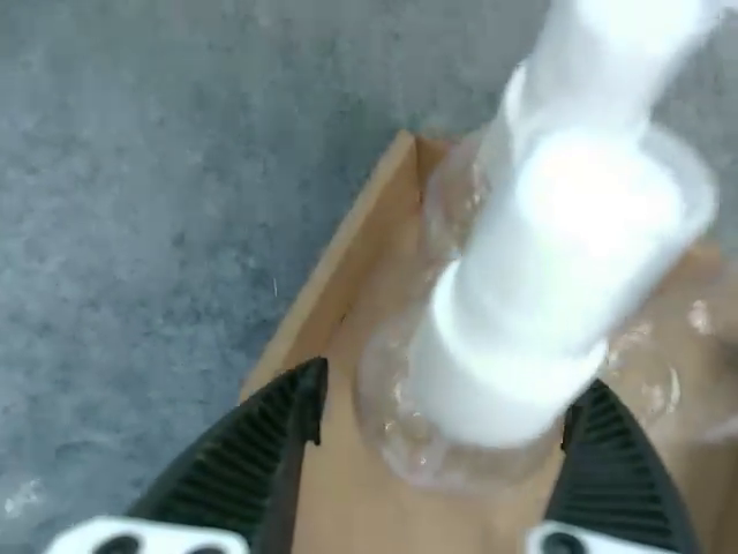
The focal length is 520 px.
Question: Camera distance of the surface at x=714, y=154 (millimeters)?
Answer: It's 210 millimeters away.

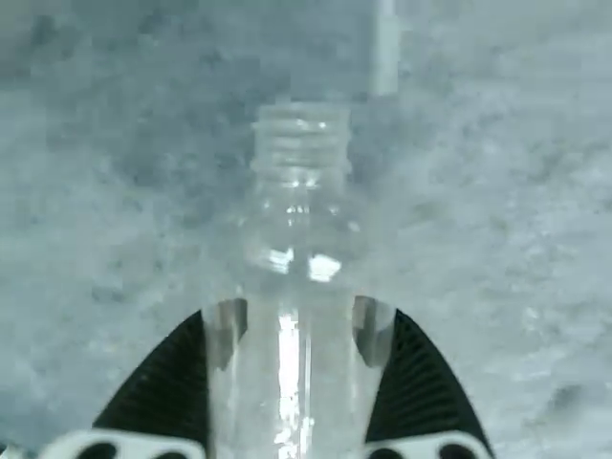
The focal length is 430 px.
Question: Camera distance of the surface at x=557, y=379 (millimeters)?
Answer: It's 144 millimeters away.

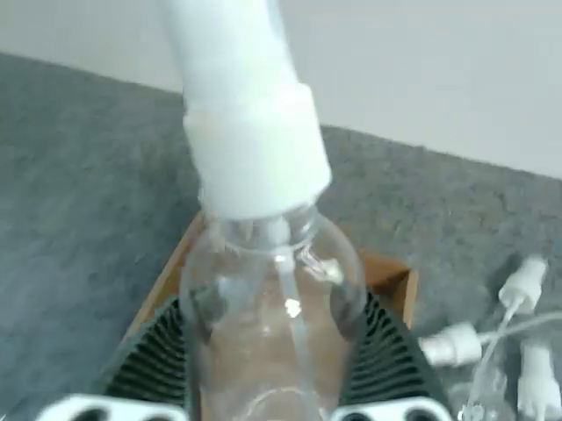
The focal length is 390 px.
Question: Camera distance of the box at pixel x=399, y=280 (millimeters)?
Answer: It's 264 millimeters away.

